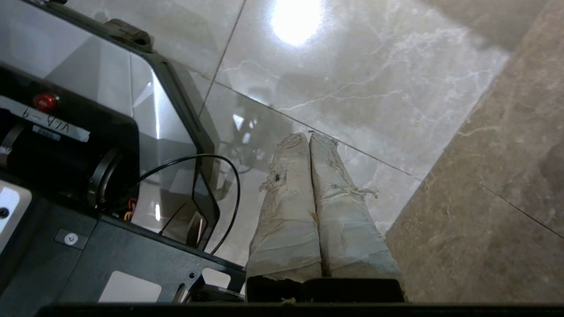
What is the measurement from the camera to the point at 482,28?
600mm

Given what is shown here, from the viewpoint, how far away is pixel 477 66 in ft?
2.05

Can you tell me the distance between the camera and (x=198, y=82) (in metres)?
0.63

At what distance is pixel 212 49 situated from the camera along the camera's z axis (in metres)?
0.60

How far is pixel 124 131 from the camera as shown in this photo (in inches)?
16.60

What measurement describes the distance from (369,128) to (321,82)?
6.21 inches

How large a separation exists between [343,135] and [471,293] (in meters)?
0.39

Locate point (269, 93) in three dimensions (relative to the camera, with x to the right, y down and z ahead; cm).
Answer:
(-3.2, -15.1, 63.8)

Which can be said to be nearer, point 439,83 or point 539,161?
point 539,161

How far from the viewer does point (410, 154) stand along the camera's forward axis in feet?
2.27

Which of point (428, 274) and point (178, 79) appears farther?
point (428, 274)

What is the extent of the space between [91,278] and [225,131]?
434mm

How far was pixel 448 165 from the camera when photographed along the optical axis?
26.19 inches

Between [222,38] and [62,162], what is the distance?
1.231 ft

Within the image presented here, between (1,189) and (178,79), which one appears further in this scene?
(178,79)

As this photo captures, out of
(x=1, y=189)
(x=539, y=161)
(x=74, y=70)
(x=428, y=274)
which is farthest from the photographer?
(x=428, y=274)

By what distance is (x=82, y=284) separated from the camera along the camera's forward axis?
0.29 m

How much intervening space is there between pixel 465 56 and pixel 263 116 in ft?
1.53

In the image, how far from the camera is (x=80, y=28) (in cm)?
36.7

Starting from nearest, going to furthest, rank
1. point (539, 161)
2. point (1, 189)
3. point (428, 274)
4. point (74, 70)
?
1. point (1, 189)
2. point (74, 70)
3. point (539, 161)
4. point (428, 274)

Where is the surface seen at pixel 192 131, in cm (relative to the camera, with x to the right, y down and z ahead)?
(-14.2, -4.6, 44.1)

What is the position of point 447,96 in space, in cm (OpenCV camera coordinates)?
(37.5, -14.7, 64.5)

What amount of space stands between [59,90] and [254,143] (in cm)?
38.4
